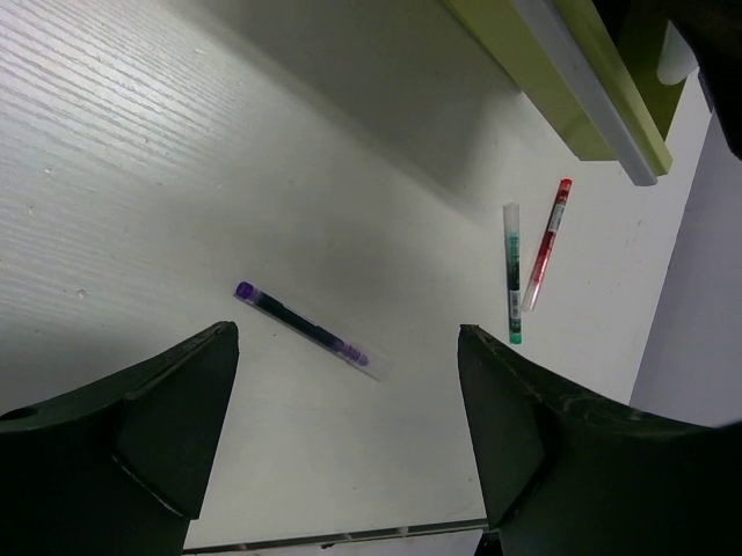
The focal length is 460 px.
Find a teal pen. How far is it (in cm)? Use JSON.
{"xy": [511, 272], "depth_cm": 42.8}
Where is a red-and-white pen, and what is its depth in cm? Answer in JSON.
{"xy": [547, 243], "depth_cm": 46.1}
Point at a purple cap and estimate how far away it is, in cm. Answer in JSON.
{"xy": [245, 291], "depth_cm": 25.8}
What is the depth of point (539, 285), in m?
0.46
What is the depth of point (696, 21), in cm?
16.3
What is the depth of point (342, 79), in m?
0.28
